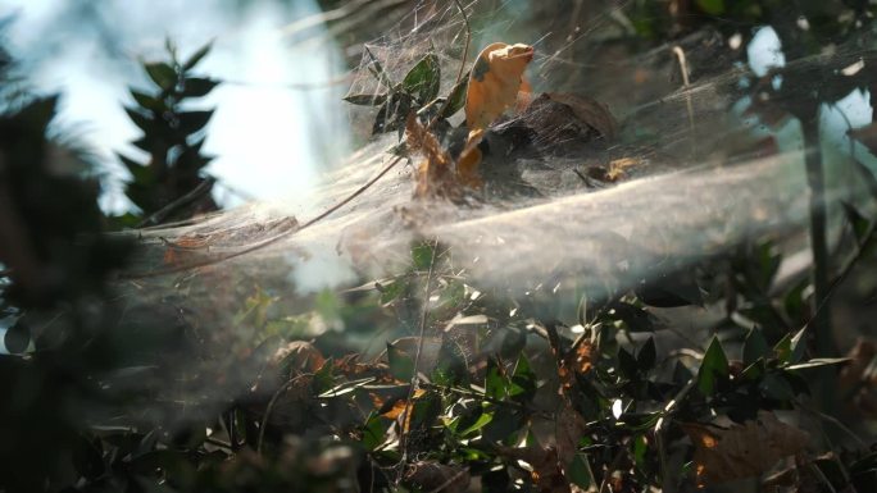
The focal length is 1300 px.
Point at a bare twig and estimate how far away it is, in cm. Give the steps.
Position in the image: (416, 360)
Endpoints: (398, 478), (436, 240)
Span in the image = √((436 - 398)² + (478 - 240)²) = 241 px
True span ≈ 9.6 cm
Depth = focal length · true span / span in the image = 1300 · 9.6 / 241 = 51.8 cm
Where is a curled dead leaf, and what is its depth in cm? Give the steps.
Position in the image: (496, 82)
Endpoints: (471, 128), (518, 44)
Span in the image = √((518 - 471)² + (128 - 44)²) = 96 px
True span ≈ 3.9 cm
Depth = focal length · true span / span in the image = 1300 · 3.9 / 96 = 52.8 cm
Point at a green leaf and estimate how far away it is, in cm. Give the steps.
Position in the image: (712, 368)
Endpoints: (705, 395), (717, 337)
Span in the image = √((717 - 705)² + (395 - 337)²) = 59 px
True span ≈ 2.4 cm
Depth = focal length · true span / span in the image = 1300 · 2.4 / 59 = 52.9 cm
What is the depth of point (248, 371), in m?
0.55
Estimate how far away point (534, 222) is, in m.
0.53
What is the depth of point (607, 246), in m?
0.53
